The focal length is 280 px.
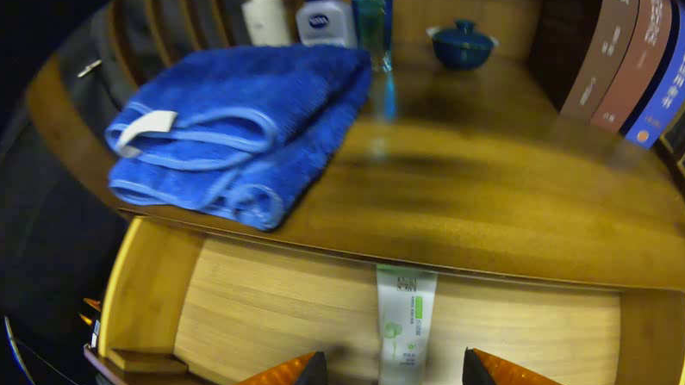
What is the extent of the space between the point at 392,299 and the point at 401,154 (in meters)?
0.12

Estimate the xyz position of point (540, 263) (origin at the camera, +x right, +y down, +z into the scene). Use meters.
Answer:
(0.103, 0.039, 0.117)

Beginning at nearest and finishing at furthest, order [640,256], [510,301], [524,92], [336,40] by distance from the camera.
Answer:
[640,256]
[510,301]
[524,92]
[336,40]

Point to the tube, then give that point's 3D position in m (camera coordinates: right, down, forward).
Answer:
(403, 333), at (0.041, 0.115, 0.174)

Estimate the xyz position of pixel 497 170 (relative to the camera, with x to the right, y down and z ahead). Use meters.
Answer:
(0.100, -0.020, 0.166)

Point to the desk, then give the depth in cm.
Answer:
[495, 212], 14.5 cm

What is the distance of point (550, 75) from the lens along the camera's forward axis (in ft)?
0.72

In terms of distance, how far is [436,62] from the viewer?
0.927 feet

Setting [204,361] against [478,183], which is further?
[204,361]

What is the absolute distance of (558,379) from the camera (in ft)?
0.42

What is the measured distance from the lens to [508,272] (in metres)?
0.12

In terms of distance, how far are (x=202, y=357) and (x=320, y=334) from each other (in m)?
0.13

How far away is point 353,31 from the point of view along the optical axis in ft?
0.84

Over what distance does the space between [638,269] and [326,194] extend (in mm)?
209

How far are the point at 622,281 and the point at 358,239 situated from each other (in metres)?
0.16

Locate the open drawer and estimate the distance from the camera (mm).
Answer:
(253, 307), 221 mm

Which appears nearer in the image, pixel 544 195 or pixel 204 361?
pixel 544 195

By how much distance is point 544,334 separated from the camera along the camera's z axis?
0.508ft

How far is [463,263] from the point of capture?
0.13 metres

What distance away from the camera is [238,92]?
0.16 metres
